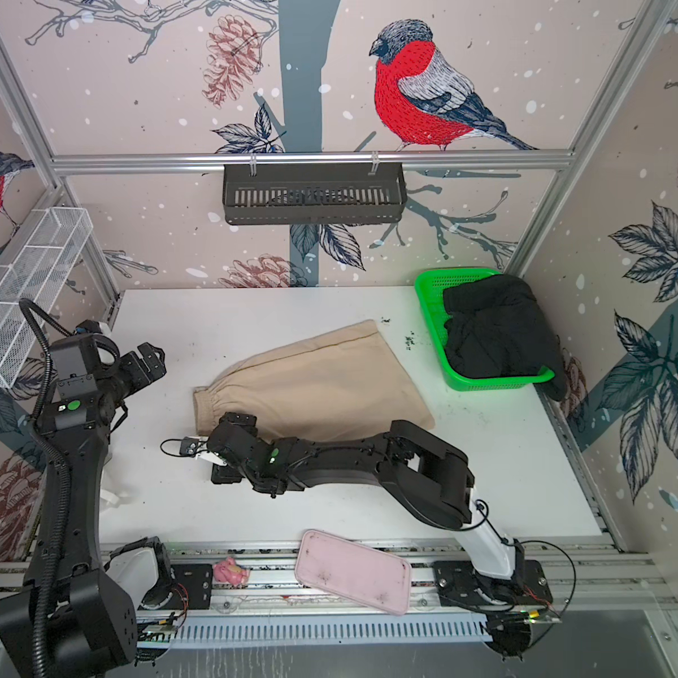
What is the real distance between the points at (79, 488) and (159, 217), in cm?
78.6
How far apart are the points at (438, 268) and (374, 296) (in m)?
0.20
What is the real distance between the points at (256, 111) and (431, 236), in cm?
57.1
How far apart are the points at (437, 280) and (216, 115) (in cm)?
71.3
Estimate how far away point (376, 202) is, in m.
0.94
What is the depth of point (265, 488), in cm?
65.7
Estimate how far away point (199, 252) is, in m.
1.17
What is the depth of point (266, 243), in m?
1.15
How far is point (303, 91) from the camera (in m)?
0.87
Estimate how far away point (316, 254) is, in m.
1.18
